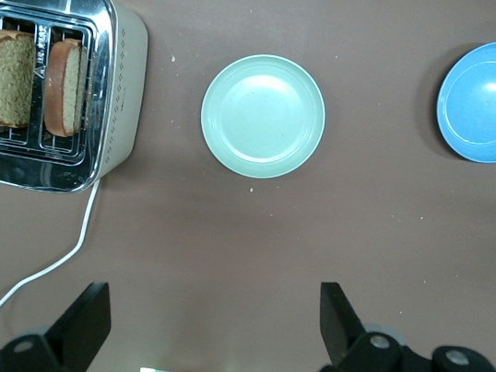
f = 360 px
### With columns numbered from the right edge, is the column shift that would bring the toaster to the centre positive or negative?
Negative.

### To slide the toaster away from the centre of the photo, which side of it should I push, right or left?
Right.

